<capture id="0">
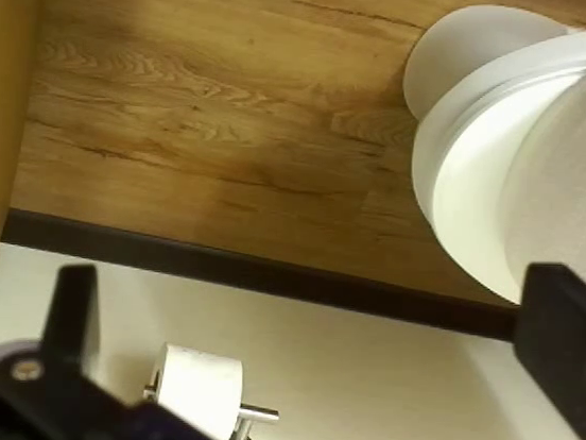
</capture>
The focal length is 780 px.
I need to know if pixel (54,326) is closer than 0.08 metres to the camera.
No

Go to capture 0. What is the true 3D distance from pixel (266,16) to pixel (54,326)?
~1.23 metres

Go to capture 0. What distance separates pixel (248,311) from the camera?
~1.38 metres

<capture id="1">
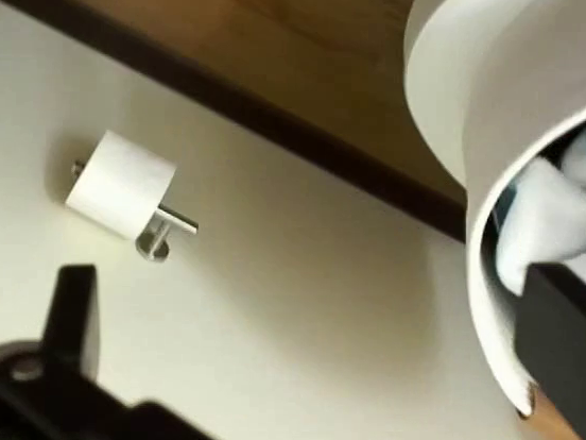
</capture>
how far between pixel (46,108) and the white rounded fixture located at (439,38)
~0.59 metres

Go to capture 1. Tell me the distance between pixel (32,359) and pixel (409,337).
~1.19 metres

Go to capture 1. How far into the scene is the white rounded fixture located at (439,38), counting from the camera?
~0.90 metres

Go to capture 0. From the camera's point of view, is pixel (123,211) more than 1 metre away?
Yes

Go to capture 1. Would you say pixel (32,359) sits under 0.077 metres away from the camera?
No

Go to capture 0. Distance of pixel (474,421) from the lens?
~1.35 metres

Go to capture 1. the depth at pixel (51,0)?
~1.34 metres

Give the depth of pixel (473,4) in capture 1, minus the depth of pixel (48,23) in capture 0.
-0.37 metres

